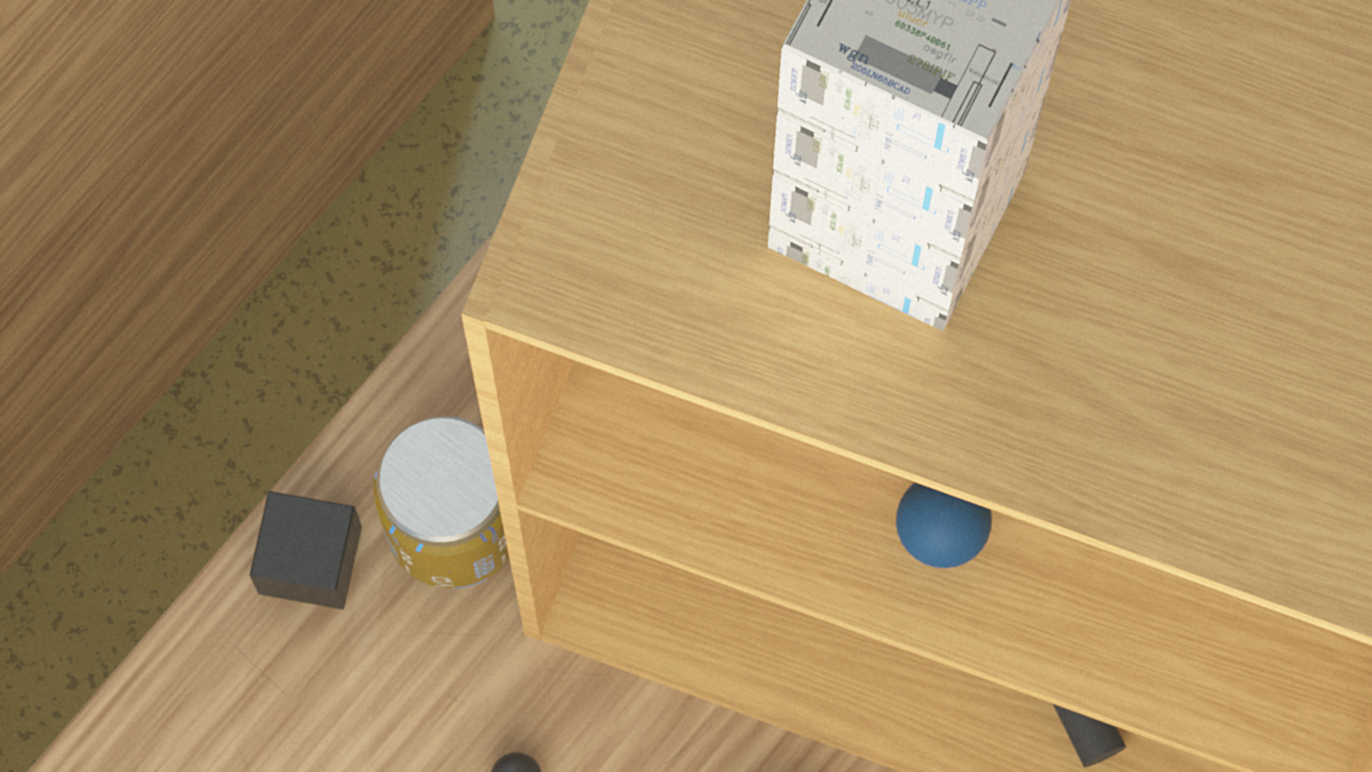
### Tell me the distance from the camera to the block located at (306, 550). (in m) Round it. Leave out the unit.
1.9

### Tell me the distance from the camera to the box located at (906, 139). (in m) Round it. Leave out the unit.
1.2

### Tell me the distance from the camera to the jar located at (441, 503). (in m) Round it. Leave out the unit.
1.8

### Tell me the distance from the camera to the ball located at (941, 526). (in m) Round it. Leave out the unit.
1.6

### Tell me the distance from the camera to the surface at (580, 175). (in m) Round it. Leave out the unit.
1.4

